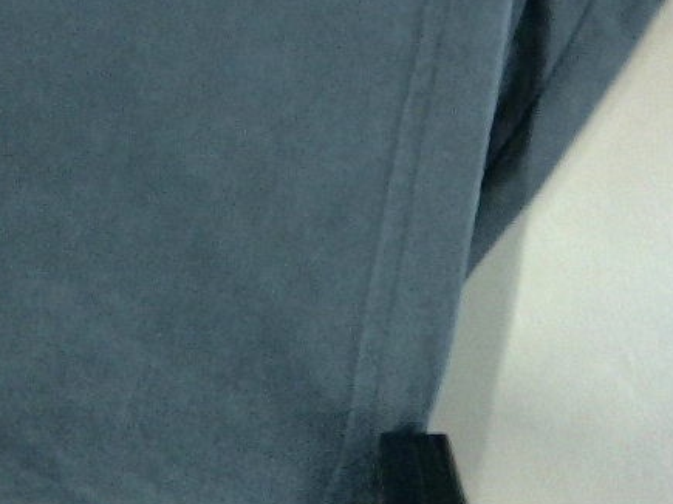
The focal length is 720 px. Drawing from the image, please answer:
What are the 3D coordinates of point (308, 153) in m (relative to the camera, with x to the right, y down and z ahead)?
(-0.008, -0.027, 0.194)

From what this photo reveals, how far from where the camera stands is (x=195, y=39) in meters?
0.20

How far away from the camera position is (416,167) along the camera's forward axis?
18.3 centimetres

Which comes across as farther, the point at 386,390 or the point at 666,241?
the point at 666,241

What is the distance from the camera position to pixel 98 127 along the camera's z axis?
0.669 feet

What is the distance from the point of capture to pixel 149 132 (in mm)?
202

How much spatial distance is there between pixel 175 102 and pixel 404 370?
98 mm

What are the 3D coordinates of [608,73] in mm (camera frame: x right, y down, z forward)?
(81, -53, 207)

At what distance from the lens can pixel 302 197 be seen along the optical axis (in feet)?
0.63

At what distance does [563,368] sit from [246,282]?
94 millimetres

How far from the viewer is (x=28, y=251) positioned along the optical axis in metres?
0.20

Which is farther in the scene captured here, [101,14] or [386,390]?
[101,14]

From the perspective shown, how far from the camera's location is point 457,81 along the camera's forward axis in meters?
0.18

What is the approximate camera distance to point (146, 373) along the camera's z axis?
19.9 cm

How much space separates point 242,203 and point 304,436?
2.53 inches

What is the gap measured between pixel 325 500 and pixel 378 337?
43mm

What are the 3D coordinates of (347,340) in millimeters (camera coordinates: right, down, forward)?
(3, 23, 184)

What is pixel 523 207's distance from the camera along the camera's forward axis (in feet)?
0.68

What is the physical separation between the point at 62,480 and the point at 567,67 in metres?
0.18

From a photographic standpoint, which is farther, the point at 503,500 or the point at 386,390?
the point at 503,500

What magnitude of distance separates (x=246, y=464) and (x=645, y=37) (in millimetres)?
169
